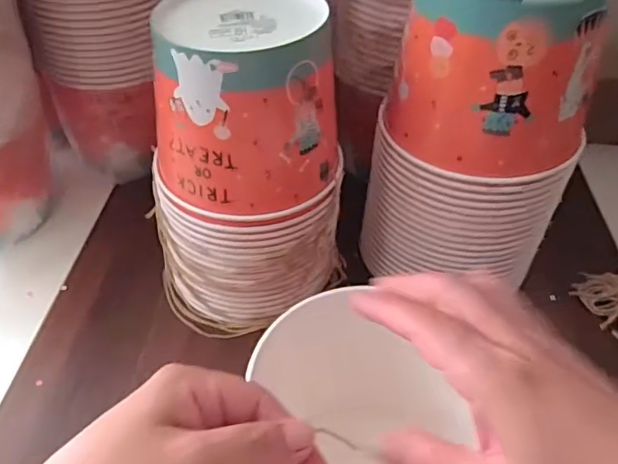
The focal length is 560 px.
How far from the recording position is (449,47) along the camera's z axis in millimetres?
393

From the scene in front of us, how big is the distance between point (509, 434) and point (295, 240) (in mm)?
274

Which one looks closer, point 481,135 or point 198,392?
point 198,392

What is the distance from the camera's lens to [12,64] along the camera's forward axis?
487mm

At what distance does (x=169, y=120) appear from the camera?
416 mm

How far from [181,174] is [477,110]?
22.7cm

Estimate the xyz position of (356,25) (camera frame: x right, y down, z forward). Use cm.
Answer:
(4.4, -20.0, 53.7)

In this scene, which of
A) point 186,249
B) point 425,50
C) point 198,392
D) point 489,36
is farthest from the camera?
point 186,249

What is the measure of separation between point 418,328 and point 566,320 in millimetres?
361

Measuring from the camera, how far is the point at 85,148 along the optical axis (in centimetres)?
63.8

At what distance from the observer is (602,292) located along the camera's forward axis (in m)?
0.56

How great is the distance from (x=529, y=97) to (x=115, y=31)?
16.58 inches

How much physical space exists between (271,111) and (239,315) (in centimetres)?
20.9

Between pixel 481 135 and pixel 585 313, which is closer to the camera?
pixel 481 135

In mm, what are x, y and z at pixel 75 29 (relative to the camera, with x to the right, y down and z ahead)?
(-251, -217, 563)

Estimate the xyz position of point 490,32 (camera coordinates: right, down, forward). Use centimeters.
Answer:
(11.7, -13.1, 37.4)

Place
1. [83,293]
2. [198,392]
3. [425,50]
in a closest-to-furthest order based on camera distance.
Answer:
[198,392]
[425,50]
[83,293]

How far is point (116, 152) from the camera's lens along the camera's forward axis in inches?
25.64

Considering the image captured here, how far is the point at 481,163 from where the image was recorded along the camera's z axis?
0.43 meters

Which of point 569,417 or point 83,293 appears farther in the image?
point 83,293

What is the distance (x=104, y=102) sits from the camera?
61.9 centimetres

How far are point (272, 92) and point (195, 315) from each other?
24.8 cm

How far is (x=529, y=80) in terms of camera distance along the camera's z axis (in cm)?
38.9
